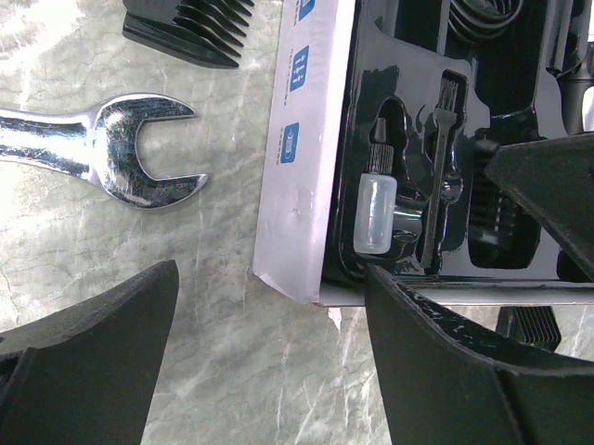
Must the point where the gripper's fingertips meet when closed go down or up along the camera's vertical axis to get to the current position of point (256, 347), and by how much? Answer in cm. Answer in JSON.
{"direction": "down", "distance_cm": 4.4}

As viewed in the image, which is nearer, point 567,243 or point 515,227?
point 567,243

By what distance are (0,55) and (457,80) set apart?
0.590 ft

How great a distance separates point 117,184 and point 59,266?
41 millimetres

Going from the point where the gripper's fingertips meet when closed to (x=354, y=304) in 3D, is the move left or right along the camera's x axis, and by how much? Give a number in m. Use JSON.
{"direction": "right", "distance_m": 0.032}

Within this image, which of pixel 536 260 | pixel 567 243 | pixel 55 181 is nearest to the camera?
pixel 567 243

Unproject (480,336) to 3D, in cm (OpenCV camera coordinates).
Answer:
(3.8, 2.4, 8.3)

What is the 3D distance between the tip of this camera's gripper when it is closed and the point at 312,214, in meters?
0.028

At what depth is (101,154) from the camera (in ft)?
0.504

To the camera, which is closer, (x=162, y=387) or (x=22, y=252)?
(x=22, y=252)

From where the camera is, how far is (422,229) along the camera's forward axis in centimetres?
17.0

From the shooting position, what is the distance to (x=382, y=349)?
119mm

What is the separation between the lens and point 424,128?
16.5cm

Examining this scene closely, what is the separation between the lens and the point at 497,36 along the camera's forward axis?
0.632 feet

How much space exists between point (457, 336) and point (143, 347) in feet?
0.273

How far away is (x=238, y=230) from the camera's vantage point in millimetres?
189

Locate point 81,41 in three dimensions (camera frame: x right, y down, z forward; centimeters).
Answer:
(-8.5, -7.1, 15.4)

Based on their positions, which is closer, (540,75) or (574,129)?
(540,75)

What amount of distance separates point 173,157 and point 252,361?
10.6cm

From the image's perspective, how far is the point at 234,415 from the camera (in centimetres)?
19.8

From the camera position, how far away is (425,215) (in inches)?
6.70

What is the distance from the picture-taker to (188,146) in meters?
0.176

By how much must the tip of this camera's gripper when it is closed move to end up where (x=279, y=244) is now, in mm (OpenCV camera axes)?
(3, -10, 12)

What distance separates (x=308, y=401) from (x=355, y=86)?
6.41 inches

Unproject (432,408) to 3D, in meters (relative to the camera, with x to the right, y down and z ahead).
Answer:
(0.027, 0.037, 0.080)

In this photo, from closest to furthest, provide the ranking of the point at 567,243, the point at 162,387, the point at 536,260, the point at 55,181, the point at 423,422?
the point at 423,422, the point at 567,243, the point at 55,181, the point at 162,387, the point at 536,260

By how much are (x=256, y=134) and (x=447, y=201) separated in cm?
9.1
